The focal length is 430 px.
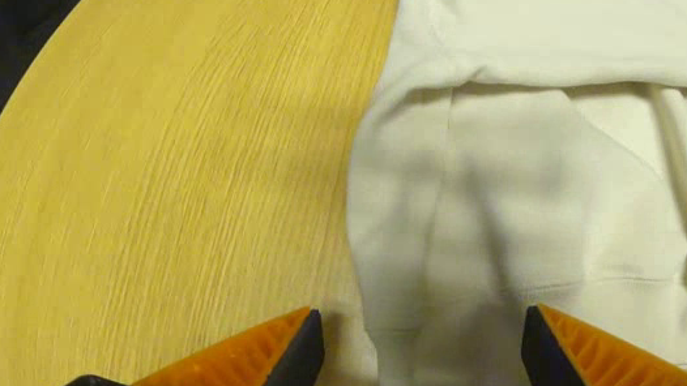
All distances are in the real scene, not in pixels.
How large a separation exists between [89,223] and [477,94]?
0.233 metres

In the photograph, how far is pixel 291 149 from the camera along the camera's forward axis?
0.694 ft

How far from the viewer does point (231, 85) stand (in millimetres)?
234

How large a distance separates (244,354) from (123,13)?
316mm

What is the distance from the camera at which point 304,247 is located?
0.191 metres

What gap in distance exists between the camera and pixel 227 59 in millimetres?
242

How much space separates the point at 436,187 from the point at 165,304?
0.488 feet

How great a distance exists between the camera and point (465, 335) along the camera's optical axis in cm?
15.7

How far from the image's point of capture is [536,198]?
6.50 inches

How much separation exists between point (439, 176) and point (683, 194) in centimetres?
12.6

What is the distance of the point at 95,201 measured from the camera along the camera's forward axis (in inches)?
8.64

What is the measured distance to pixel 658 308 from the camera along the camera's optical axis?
14.1 cm

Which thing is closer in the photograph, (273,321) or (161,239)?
(273,321)

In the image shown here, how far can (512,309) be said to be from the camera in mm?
155

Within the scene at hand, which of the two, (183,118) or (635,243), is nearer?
(635,243)

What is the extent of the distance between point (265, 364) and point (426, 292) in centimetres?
8.0

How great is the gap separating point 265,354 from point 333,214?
0.092m

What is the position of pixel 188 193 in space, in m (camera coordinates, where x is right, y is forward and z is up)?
(-0.082, 0.211, -0.002)

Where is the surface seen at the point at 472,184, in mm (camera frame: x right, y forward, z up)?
(56, 177, 4)

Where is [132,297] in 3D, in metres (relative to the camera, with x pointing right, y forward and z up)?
(-0.113, 0.195, -0.064)
